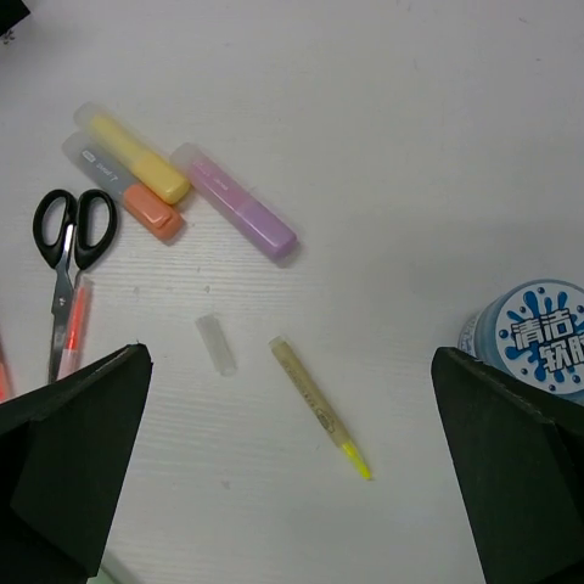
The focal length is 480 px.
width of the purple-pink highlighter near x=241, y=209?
approx. 2.4 centimetres

